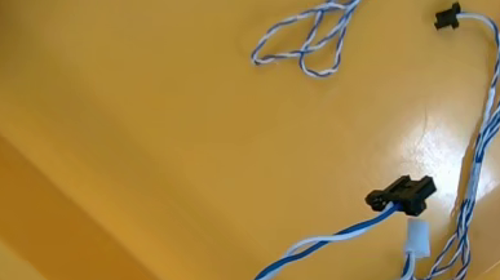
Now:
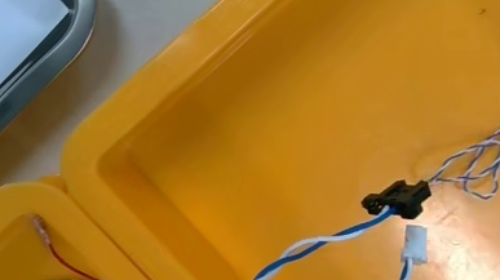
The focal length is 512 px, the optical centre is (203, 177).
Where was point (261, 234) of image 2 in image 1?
[69, 129]
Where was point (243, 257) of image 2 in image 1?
[53, 156]
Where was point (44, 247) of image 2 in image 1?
out of view
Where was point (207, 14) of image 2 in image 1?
out of view
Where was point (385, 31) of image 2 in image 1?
out of view
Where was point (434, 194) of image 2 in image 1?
[267, 73]
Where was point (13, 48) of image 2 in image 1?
out of view
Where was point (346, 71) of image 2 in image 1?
out of view
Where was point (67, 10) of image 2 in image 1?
out of view
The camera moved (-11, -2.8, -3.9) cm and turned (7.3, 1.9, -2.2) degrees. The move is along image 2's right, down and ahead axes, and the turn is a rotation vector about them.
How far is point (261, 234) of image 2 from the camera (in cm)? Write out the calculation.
Match in image 1: (69, 129)
Lens distortion: small
With the camera's turn undone = (69, 129) rotated by (-7.3, -1.9, 2.2) degrees = (52, 189)
Shift in x = 52 - 261 = -209 px
Pixels from centre = 52 - 203 = -151 px
Depth = (focal length × move right - pixels from centre × move ahead) / shift = (512 × (-11) - (-151) × (-3.9)) / (-209) = (-5632 - 588.9) / (-209) = -6220.9 / (-209) = 29.8 cm
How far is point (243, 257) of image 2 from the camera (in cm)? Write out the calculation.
Match in image 1: (53, 156)
Lens distortion: small
With the camera's turn undone = (53, 156) rotated by (-7.3, -1.9, 2.2) degrees = (34, 215)
Shift in x = 34 - 243 = -209 px
Pixels from centre = 34 - 203 = -169 px
Depth = (focal length × move right - pixels from centre × move ahead) / shift = (512 × (-11) - (-169) × (-3.9)) / (-209) = (-5632 - 659.1) / (-209) = -6291.1 / (-209) = 30.1 cm
